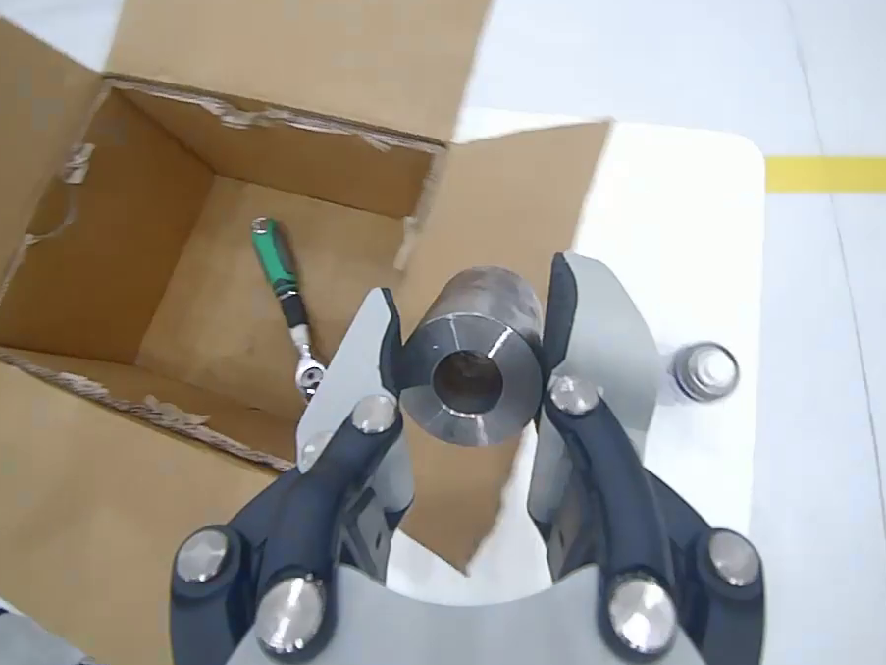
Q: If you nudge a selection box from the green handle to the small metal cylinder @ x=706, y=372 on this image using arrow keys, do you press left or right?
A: Right.
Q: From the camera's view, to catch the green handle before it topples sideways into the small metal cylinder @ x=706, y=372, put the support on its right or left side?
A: Right.
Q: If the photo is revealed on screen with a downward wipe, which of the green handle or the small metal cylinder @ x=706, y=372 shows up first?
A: The green handle.
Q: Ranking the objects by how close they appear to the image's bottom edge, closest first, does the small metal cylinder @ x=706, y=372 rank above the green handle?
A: Yes.
